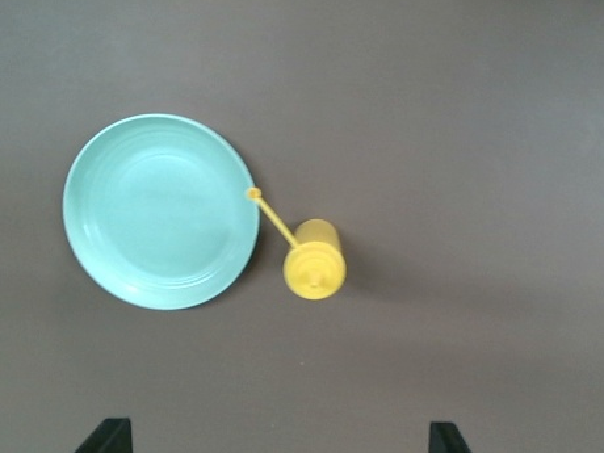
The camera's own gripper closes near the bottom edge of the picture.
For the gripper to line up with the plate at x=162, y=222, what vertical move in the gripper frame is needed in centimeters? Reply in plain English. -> To line the gripper up with the plate at x=162, y=222 in its own frame, it must move 4.3 cm up.
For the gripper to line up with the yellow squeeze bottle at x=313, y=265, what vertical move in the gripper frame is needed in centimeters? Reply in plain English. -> To line the gripper up with the yellow squeeze bottle at x=313, y=265 in its own frame, it must move 1.9 cm up.
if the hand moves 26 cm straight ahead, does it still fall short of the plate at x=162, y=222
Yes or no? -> yes
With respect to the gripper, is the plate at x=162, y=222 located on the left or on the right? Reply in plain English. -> To line up with the plate at x=162, y=222, the gripper must shift left.
